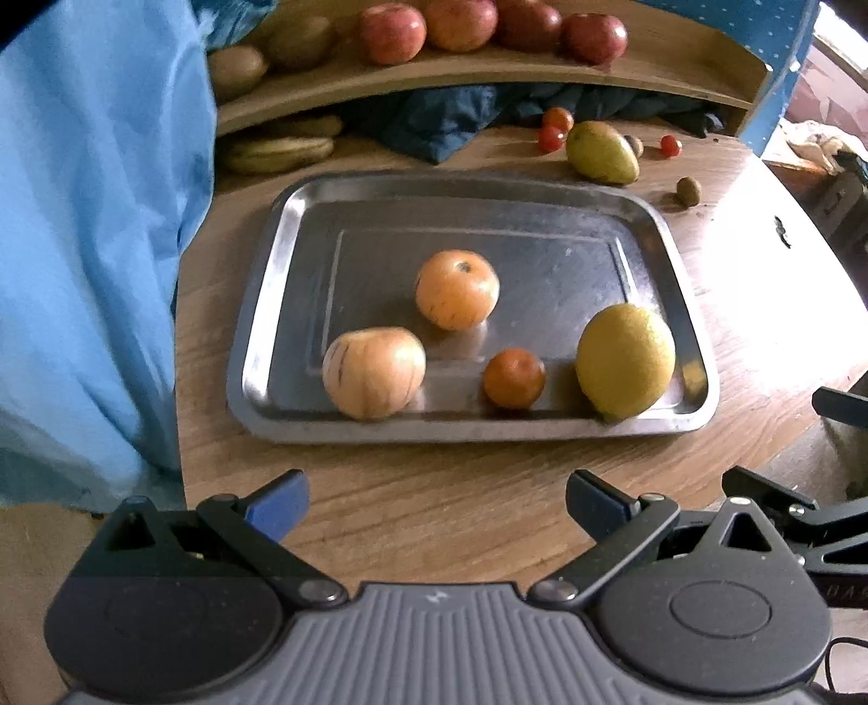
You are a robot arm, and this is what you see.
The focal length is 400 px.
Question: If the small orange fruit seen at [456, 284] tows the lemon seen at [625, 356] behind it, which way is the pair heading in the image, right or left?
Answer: left

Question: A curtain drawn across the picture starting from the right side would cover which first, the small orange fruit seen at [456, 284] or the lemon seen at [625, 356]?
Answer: the lemon

